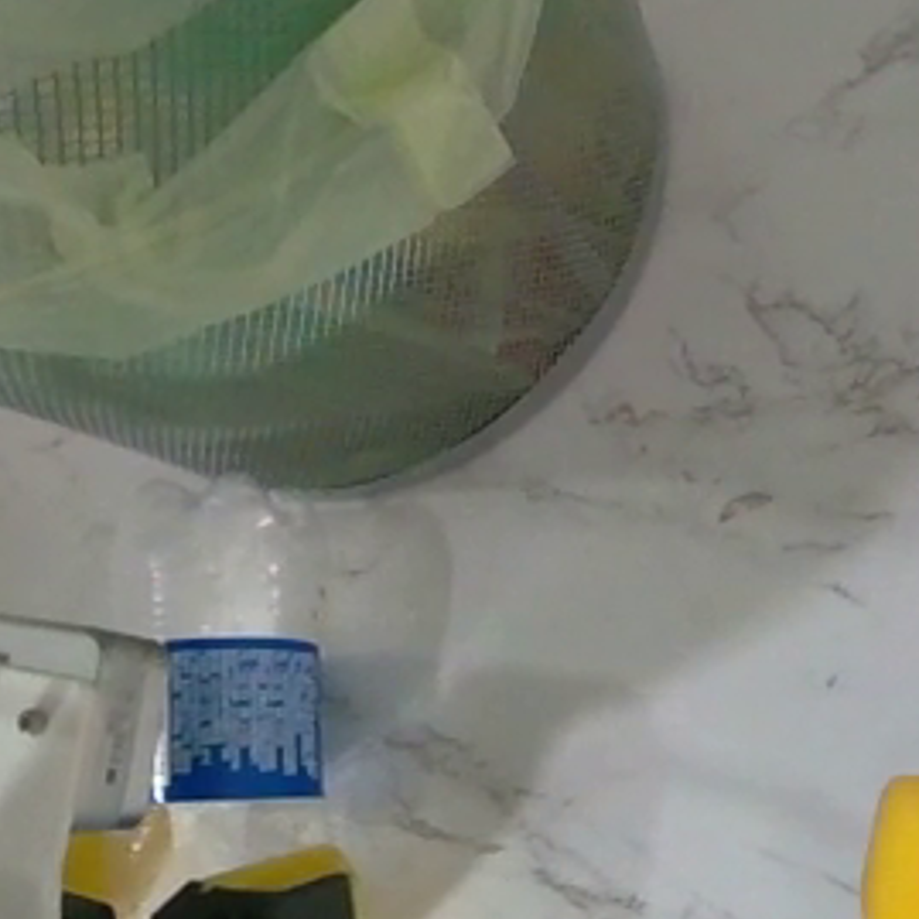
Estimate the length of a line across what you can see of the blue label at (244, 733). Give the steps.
Real size ~ 3.9 cm
Edges: (244, 640), (244, 797)
Apparent size = 797 - 640 = 157 px
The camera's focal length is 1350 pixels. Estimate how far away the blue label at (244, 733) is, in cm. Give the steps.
Depth = focal length * real size / apparent size = 1350 * 3.9 / 157 = 33.5 cm
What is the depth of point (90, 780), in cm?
28.2
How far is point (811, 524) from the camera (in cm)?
35.2
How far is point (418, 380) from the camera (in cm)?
34.4
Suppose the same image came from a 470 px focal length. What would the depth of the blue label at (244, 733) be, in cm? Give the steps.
Depth = focal length * real size / apparent size = 470 * 3.9 / 157 = 11.7 cm
